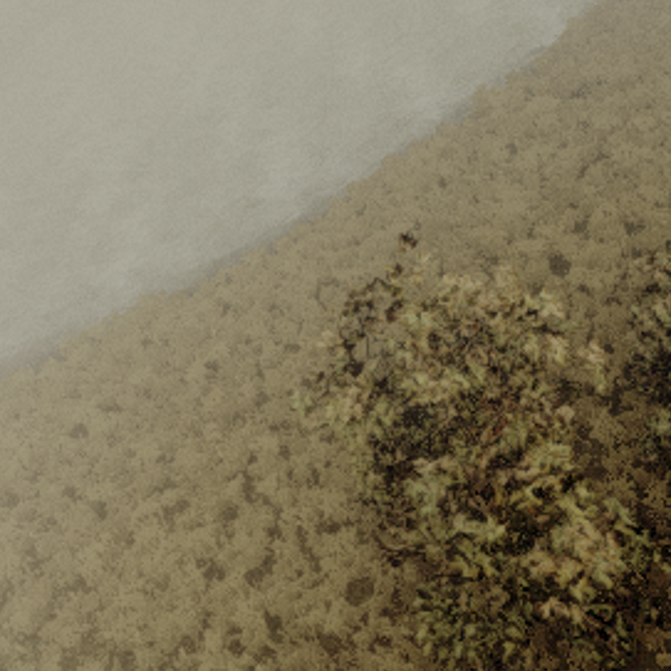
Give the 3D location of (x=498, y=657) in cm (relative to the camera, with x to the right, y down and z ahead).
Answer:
(209, 393, 1077)

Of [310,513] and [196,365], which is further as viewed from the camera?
[196,365]

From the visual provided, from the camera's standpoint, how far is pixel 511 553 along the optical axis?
10092 mm

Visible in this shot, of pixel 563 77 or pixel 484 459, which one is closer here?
pixel 484 459

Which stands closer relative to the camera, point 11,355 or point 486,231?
point 486,231

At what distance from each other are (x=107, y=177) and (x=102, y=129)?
4572mm

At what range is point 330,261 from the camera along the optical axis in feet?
61.4

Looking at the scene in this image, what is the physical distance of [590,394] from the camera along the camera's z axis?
545 inches

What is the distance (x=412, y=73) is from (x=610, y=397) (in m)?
15.7

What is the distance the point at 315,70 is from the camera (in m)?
28.6

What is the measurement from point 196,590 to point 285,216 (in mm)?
10647

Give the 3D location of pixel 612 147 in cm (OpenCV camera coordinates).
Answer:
(647, -442, 1772)

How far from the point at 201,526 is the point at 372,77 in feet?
56.3

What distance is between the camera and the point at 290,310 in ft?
58.2

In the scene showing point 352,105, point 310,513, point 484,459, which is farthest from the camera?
point 352,105

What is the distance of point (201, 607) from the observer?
13643 mm

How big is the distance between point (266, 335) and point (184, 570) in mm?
5350

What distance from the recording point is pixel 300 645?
12.4 metres

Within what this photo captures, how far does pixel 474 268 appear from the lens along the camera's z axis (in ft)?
55.4

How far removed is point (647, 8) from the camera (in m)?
22.0

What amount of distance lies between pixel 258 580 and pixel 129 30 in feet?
113

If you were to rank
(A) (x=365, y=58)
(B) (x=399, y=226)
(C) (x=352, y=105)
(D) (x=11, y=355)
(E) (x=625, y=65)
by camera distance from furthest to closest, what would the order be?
(A) (x=365, y=58) → (C) (x=352, y=105) → (D) (x=11, y=355) → (E) (x=625, y=65) → (B) (x=399, y=226)

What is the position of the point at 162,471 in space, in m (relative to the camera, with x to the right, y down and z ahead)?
(-3.28, 2.44, 16.00)
